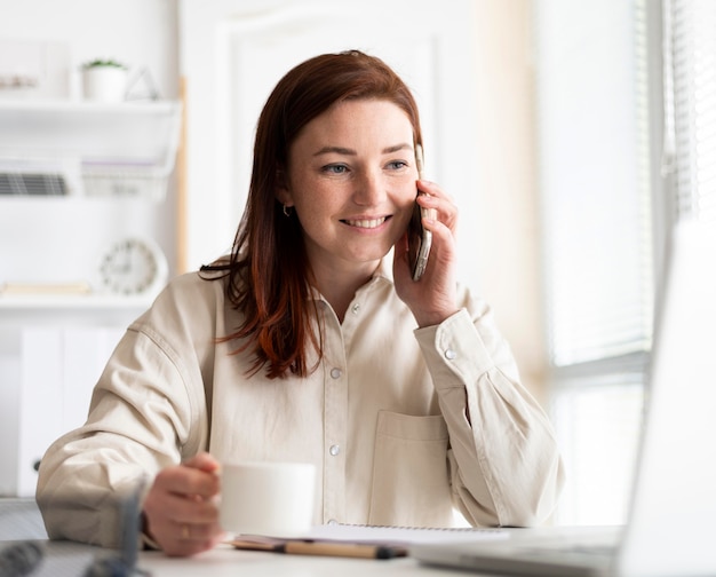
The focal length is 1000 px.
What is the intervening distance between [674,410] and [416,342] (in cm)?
96

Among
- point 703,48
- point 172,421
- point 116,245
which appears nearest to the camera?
point 172,421

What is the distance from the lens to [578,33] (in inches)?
119

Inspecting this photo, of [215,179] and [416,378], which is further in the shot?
[215,179]

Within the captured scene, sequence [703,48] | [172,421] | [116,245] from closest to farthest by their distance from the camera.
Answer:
[172,421]
[703,48]
[116,245]

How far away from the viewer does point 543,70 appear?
10.7 feet

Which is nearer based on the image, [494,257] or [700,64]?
[700,64]

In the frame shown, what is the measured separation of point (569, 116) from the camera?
309 cm

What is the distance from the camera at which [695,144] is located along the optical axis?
2318mm

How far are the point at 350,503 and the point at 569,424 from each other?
1691 mm

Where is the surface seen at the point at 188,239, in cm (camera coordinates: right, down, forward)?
(-52, -15, 305)

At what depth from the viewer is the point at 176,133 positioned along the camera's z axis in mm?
2977

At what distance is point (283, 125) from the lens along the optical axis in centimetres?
165

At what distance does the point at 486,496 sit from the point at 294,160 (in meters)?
0.62

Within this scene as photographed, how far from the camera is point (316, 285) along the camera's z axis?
1664 mm

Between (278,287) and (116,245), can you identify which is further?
(116,245)

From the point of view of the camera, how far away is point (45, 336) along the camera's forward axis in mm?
2836

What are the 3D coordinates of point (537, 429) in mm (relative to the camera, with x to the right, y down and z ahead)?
(260, 205, 1444)

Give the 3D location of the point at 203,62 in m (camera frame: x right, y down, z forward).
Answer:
(-0.49, -0.71, 3.12)

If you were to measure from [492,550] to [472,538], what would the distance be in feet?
0.65

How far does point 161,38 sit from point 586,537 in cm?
260

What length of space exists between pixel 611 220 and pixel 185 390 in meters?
1.63

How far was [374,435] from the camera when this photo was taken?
1.57m
